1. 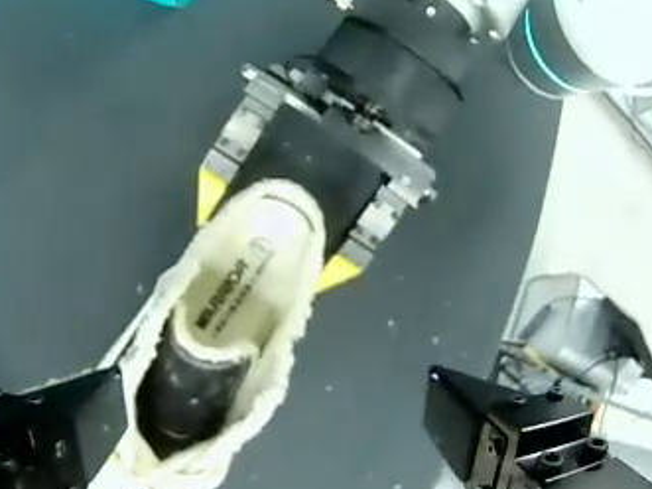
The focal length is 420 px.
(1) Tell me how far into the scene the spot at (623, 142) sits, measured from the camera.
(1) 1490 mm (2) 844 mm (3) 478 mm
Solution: (1)
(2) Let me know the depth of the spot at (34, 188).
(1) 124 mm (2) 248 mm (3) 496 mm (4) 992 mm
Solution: (2)
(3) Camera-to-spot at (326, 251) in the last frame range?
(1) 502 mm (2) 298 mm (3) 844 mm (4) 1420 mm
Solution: (2)
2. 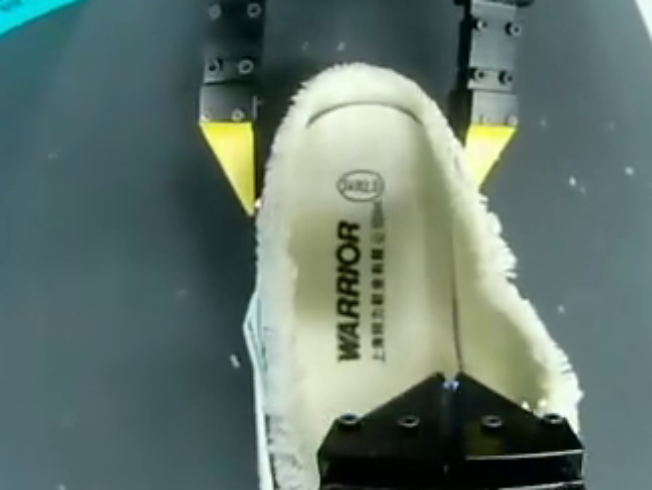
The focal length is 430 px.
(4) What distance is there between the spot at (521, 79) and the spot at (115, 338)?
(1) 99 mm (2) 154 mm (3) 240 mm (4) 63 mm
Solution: (3)
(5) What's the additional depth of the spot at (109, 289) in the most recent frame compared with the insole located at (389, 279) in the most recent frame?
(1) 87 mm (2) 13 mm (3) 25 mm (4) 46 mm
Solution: (3)
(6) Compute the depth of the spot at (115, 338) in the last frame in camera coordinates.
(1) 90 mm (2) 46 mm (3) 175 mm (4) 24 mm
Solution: (3)
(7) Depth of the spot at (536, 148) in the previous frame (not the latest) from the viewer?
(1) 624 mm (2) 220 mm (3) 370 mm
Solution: (3)
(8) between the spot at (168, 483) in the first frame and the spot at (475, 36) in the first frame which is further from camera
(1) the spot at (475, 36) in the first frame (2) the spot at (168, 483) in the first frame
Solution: (1)
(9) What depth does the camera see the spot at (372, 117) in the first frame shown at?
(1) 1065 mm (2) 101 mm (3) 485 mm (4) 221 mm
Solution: (4)
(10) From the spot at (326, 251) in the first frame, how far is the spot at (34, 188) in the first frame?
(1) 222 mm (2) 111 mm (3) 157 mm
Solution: (1)
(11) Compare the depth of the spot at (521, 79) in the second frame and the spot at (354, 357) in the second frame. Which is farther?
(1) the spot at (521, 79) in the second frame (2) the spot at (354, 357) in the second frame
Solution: (1)
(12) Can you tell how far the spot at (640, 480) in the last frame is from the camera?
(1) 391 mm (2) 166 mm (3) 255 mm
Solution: (2)
